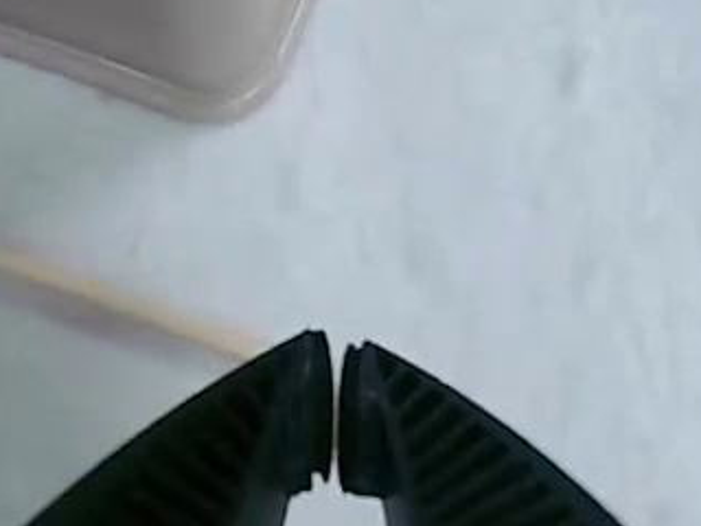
**Question:** Estimate, in the real 3D scene, the distance from pixel [213, 494] to pixel [592, 126].
**Answer:** 14.3 centimeters

**Question:** Please compare pixel [213, 494] and pixel [3, 53] and say which is nearer to the camera.
**Answer:** pixel [213, 494]

**Question:** Pixel [62, 106] — depth?
**Answer:** 21.6 centimeters

**Question:** camera to pixel [55, 270] distance pls
**Answer:** 20.6 centimeters

